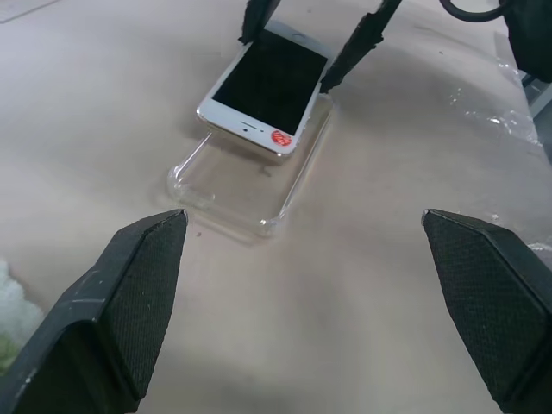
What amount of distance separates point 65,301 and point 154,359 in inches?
1.07

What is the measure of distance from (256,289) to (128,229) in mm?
63

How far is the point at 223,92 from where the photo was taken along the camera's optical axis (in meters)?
0.177

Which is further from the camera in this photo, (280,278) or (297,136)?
(297,136)

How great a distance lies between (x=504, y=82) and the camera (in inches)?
11.96

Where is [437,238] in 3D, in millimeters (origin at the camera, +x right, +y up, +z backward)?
(44, -8, -92)

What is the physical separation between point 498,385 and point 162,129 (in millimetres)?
162

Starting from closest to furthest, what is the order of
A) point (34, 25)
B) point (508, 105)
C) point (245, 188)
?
point (245, 188), point (34, 25), point (508, 105)

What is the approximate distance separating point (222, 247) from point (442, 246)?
82mm

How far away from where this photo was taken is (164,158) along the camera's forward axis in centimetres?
15.8

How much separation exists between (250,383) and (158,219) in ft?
0.196

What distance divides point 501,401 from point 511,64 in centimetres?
37.8

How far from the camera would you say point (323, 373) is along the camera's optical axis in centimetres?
11.2

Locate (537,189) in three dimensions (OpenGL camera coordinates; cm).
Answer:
(15.9, 1.2, -20.5)

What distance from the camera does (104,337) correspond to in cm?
5.7

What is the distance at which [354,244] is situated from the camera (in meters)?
0.148

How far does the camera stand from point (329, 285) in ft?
0.438

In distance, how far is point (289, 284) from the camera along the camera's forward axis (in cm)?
13.1

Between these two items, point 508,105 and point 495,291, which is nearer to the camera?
point 495,291

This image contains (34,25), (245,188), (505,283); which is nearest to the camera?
(505,283)

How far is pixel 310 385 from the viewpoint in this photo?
10.8 centimetres

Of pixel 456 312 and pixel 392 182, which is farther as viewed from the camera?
pixel 392 182

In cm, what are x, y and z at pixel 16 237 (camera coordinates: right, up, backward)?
(-9.1, -1.0, -11.8)
